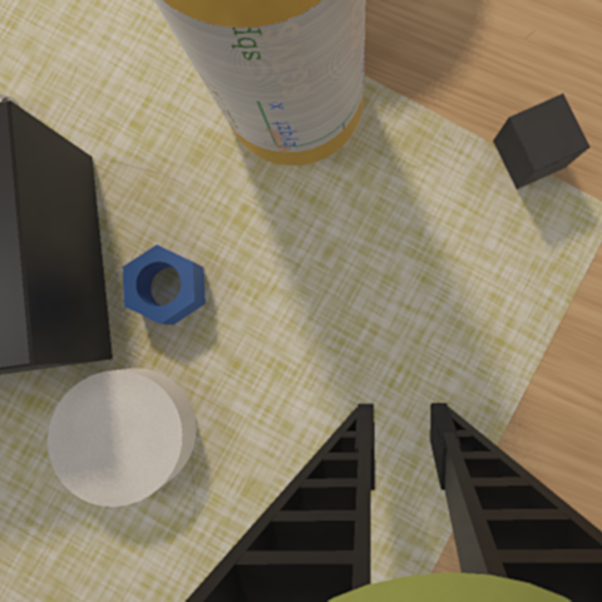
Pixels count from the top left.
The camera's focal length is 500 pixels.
> In your own frame, how far and which ways do you need to move to touch point (181, 300)? Answer in cm. Return JSON. Use signs: + is right and down and forward.
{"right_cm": -8.0, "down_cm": -3.5, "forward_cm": 2.6}
> Which way should the end effector shift to line up with the cap, left or right? Return JSON.
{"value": "left"}
> how far is the hand from the cube located at (539, 141) at the finger tips
Answer in cm. Return JSON.
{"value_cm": 11.1}
> Relative to my fingertips, how far to the side is the nut? Answer in cm. Return JSON. Count right as positive.
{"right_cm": -9.6}
> How far away from the viewer does the nut sit? Answer in cm. Return JSON.
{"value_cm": 18.9}
